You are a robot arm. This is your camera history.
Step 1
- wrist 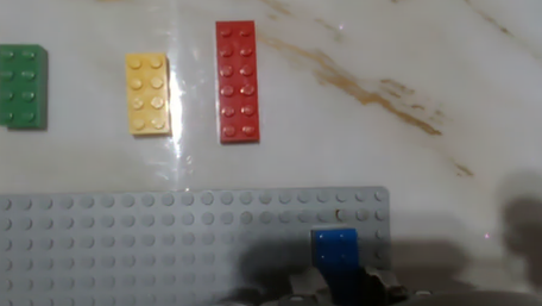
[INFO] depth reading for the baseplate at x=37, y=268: 0.209 metres
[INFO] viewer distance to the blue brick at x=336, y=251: 0.197 metres
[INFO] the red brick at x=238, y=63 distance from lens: 0.220 metres
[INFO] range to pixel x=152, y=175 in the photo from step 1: 0.217 metres
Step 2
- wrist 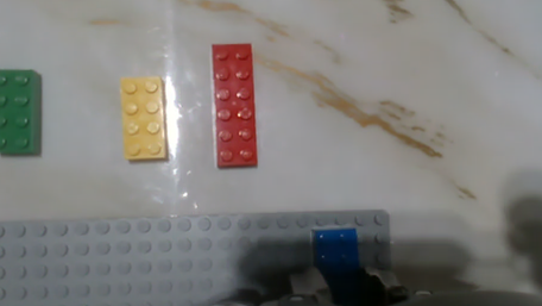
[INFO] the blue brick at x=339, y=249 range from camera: 0.198 metres
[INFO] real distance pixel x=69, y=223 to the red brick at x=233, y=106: 0.079 metres
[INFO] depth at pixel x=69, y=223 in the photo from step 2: 0.208 metres
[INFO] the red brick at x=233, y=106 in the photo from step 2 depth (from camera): 0.215 metres
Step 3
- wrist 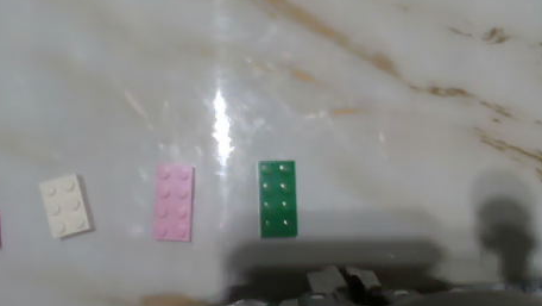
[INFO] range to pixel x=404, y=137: 0.239 metres
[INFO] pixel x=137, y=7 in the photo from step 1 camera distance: 0.221 metres
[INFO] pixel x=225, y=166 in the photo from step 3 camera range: 0.232 metres
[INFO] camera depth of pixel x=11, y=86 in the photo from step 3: 0.228 metres
